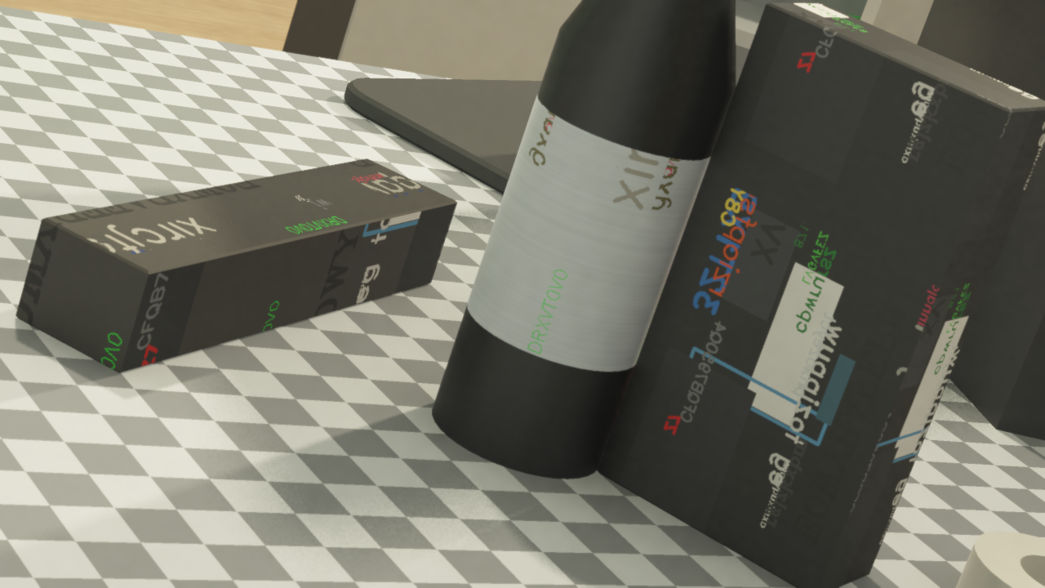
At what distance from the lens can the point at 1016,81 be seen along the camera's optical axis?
3.421 ft

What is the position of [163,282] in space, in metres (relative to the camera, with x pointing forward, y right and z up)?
(0.757, -0.113, 0.004)

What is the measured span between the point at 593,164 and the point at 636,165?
13 mm

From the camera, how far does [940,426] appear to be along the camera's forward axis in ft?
3.199

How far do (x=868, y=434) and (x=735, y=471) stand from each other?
50 mm

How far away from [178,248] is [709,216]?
0.563 ft

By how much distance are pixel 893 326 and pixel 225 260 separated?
217mm

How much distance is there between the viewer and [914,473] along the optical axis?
91.2 cm

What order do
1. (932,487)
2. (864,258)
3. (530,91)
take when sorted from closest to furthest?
(864,258) → (932,487) → (530,91)

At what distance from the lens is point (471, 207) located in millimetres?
1052

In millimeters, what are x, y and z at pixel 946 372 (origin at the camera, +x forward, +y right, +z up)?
(773, 136, -25)

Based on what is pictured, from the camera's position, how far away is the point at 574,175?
0.759 metres

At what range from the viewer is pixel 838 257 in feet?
2.465

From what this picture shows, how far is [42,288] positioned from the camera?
0.766m

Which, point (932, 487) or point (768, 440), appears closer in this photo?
point (768, 440)

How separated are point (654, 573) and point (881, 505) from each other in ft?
0.276

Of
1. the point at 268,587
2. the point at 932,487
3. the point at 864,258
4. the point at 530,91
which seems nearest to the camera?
the point at 268,587

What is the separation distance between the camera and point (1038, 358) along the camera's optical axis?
987 millimetres

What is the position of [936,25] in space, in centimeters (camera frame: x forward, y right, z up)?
(112.7, 19.4, 12.6)

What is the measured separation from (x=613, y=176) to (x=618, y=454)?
0.102 meters

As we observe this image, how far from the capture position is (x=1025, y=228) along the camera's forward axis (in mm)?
1008

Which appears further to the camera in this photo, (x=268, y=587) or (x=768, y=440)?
(x=768, y=440)

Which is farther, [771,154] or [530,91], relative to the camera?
[530,91]
